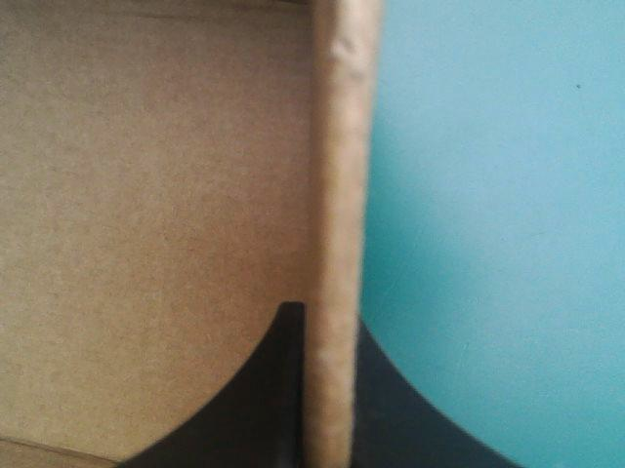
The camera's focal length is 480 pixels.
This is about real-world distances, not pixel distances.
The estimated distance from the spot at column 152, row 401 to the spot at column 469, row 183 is 157 mm.
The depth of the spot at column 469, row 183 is 220 mm.
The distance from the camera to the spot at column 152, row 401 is 161 mm.
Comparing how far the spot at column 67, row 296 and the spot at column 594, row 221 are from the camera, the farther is the spot at column 594, row 221.
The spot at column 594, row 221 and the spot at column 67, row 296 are 211 mm apart.
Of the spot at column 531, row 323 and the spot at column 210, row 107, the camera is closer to the spot at column 210, row 107.
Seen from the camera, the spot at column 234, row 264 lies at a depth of 150 mm.
